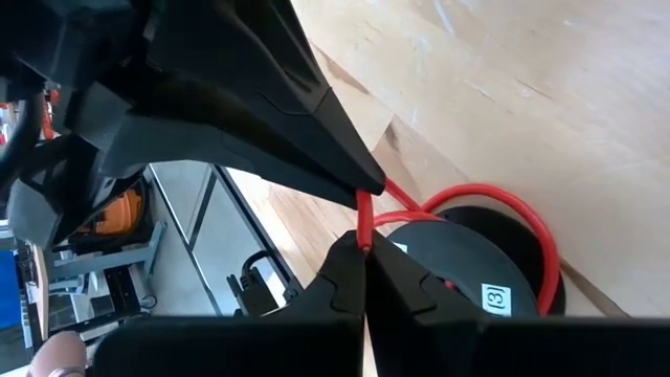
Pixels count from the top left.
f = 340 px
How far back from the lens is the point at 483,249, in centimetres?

Its depth is about 11.6 centimetres.

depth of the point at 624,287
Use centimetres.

Roughly 11.6 centimetres from the viewpoint.

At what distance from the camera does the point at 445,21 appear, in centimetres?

Depth: 15.1 centimetres.

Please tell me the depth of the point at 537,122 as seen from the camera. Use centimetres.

About 12.9 centimetres from the camera.

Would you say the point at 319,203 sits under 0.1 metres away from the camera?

no

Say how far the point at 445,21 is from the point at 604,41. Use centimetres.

Roughly 6.1 centimetres in a straight line.

